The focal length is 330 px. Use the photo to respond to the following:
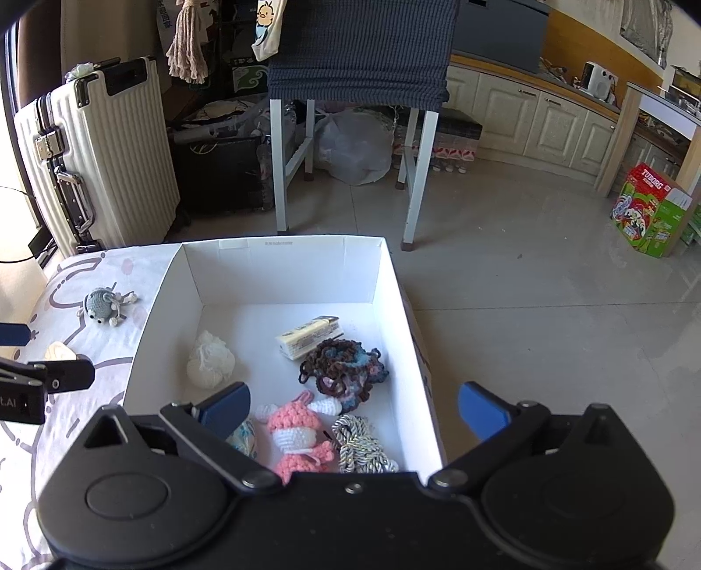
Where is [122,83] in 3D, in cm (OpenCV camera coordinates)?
(-47.8, -44.9, 41.4)

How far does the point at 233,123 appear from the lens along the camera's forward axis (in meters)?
0.773

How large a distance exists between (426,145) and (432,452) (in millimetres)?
628

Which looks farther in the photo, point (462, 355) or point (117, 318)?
point (462, 355)

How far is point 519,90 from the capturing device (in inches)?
45.28

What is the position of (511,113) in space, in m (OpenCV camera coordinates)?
(0.745, -0.916, 1.245)

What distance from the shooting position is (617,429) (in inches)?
2.44

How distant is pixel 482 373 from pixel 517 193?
95.0 centimetres

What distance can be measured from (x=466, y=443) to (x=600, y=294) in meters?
0.703

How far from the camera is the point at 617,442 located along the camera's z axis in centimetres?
5.9

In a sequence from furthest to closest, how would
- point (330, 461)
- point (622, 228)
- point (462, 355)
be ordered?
1. point (622, 228)
2. point (462, 355)
3. point (330, 461)

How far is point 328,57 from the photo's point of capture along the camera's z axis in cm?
50.0

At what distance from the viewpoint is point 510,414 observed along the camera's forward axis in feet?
0.279

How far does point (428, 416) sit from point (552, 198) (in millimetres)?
1413

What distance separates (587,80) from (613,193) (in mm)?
709

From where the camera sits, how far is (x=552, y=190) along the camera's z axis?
1295mm

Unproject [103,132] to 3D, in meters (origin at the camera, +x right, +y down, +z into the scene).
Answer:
(-0.474, -0.320, 0.403)

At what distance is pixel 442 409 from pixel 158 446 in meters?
0.544

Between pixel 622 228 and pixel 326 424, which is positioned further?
pixel 622 228

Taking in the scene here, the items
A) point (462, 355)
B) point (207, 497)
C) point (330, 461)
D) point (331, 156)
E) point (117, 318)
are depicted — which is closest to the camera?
point (207, 497)

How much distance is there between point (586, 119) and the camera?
47.83 inches

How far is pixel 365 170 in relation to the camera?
106.0cm

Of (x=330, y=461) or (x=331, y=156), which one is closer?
(x=330, y=461)
